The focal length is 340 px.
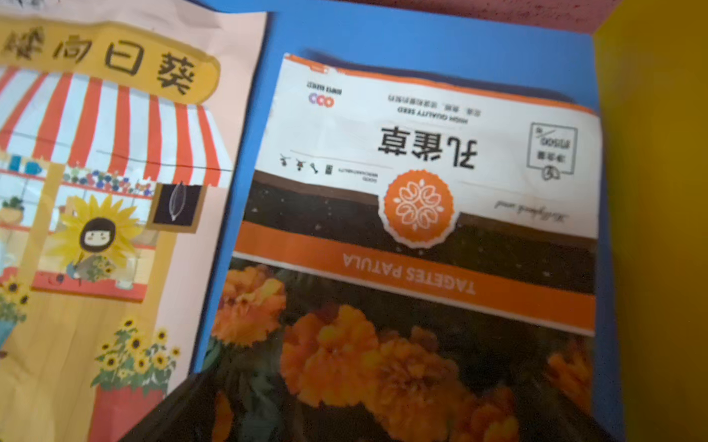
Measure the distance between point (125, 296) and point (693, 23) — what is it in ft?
0.603

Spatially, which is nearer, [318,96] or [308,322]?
[308,322]

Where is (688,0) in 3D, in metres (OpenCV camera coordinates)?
(0.098, -0.060, 0.094)

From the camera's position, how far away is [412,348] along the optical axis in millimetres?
102

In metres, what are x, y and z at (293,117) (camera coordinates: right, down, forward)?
(-0.022, -0.035, 0.121)

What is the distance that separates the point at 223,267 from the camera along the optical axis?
4.36 inches

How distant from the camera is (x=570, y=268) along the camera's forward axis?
109 millimetres

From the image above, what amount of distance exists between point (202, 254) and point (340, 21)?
3.96 inches

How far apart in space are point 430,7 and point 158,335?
1.101 ft

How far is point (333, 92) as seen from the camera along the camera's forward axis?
12.5 cm

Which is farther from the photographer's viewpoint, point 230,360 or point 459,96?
point 459,96

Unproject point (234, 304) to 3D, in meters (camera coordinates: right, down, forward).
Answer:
(-0.037, 0.023, 0.105)

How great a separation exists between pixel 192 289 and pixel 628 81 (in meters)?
0.161

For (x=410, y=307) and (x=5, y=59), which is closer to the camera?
(x=410, y=307)

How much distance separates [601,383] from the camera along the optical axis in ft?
0.337

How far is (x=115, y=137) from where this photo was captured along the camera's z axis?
119mm

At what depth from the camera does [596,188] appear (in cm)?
11.6

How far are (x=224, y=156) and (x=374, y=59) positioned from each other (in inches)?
2.66

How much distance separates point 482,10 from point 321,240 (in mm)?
311

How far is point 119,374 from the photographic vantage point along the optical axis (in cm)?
10.1

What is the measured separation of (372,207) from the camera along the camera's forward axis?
0.113 metres
